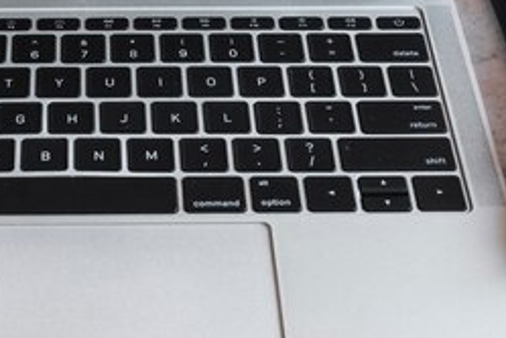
- the shift key seen at 397,155 end-to-end length: 4.1 centimetres
- sensor-to-black key seen at 43,196 distance: 64.4 centimetres
- estimated depth of the shift key seen at 397,155: 65.2 centimetres
